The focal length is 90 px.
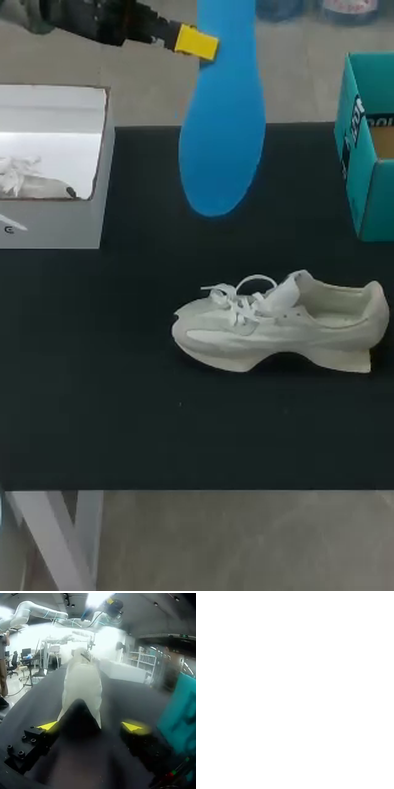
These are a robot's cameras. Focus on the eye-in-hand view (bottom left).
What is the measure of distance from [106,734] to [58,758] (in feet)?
0.329

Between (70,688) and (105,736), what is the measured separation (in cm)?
11.0

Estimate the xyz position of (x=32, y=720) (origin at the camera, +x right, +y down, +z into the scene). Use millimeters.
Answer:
(-141, 65, 140)

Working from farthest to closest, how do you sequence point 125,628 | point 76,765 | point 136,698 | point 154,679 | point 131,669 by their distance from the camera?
point 125,628
point 154,679
point 131,669
point 136,698
point 76,765

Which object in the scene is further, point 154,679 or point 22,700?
point 154,679

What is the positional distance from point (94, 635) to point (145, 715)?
1.809 m

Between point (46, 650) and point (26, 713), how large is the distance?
7.080 feet

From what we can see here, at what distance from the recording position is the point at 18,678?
6.947 feet

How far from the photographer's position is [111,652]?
4.618 metres

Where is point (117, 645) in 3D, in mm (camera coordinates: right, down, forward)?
(1178, -2652, 4463)

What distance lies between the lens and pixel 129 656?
477.8 cm

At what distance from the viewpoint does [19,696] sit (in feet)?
4.235

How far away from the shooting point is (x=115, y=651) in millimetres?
4669

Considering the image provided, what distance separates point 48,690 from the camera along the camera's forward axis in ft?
0.888

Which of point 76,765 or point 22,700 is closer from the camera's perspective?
point 76,765

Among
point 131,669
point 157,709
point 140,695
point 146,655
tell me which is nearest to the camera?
point 157,709

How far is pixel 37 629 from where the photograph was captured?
281.1 centimetres

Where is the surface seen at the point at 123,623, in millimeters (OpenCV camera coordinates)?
(1544, -3831, 3601)

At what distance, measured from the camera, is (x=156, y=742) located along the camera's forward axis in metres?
0.054

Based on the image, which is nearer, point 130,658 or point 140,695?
point 140,695

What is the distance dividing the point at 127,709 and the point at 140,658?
4.447 metres

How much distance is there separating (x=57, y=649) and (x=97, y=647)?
7.141 feet

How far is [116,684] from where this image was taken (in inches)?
17.52
